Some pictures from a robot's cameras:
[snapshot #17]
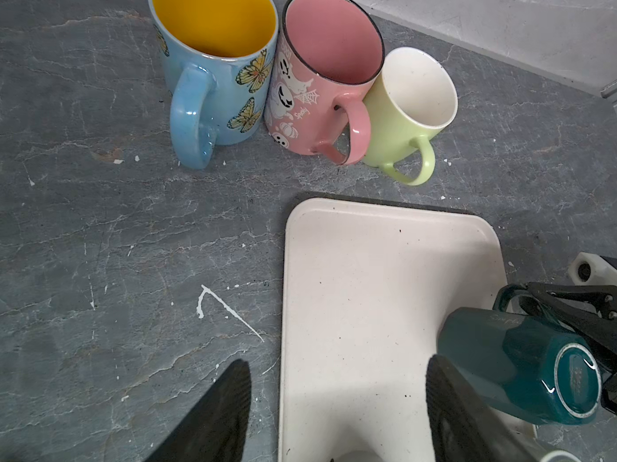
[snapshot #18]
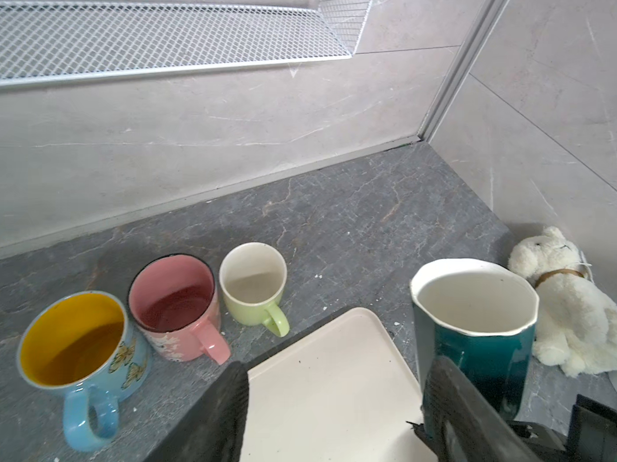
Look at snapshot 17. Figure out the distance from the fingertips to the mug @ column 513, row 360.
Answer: 21.1 cm
